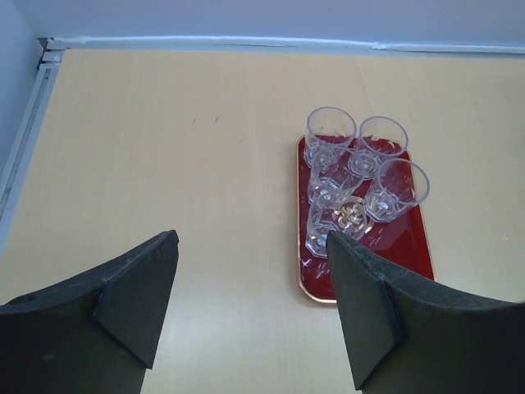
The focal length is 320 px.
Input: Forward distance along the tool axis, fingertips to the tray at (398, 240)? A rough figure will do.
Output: 14 cm.
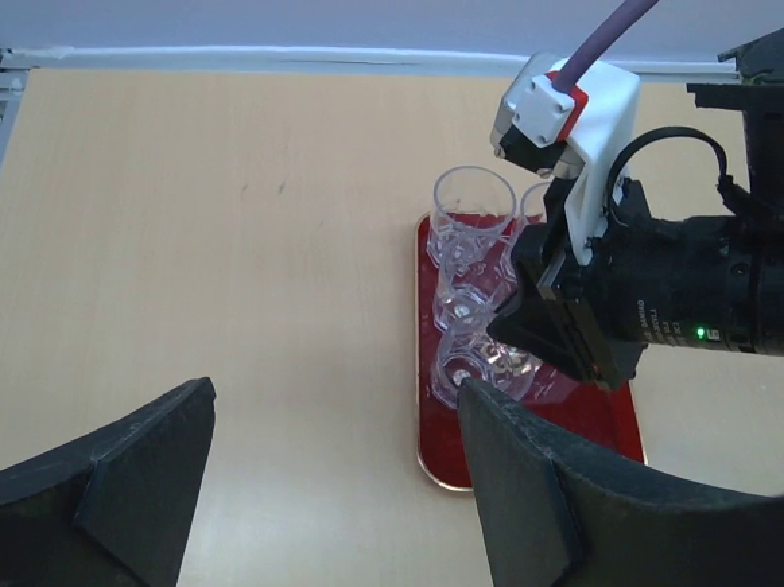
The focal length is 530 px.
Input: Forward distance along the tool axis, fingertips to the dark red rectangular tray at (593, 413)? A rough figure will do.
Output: 12 cm.
